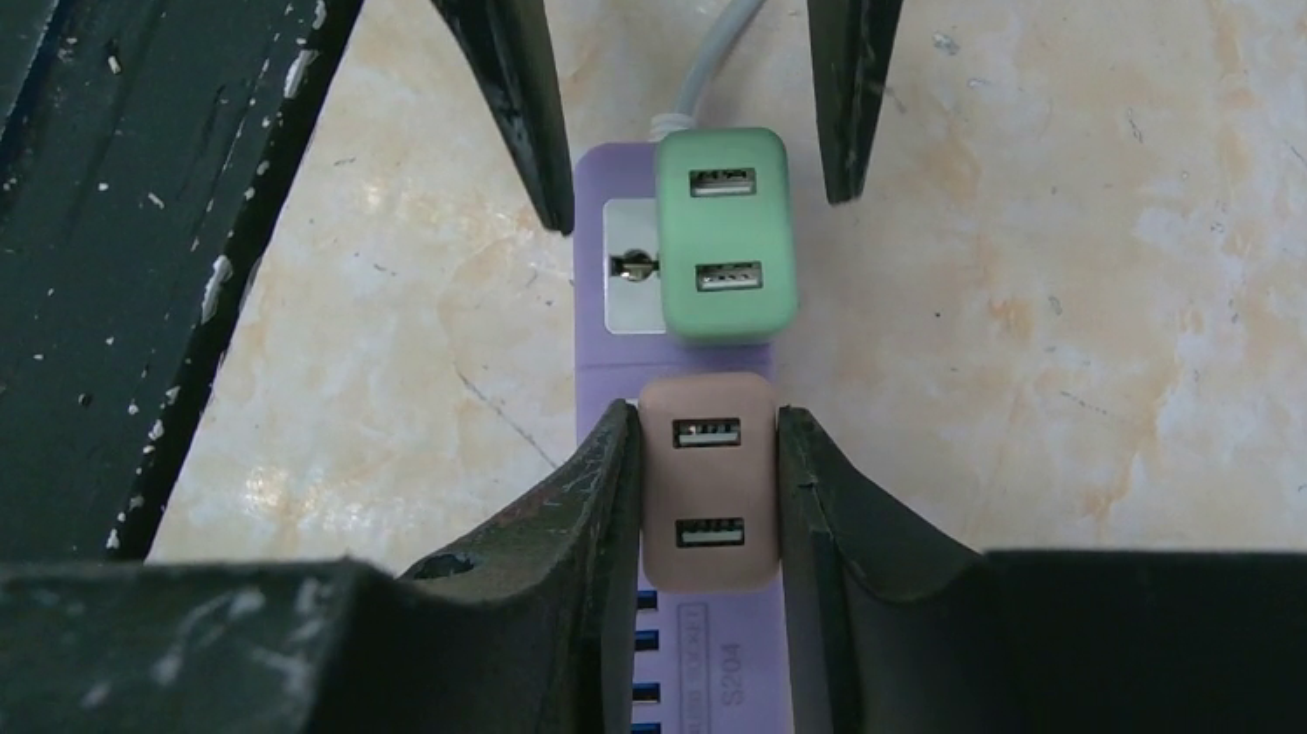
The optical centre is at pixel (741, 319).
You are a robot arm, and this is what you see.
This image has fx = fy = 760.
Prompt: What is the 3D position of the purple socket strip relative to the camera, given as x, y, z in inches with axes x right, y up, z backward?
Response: (-0.3, -3.5, -7.1)

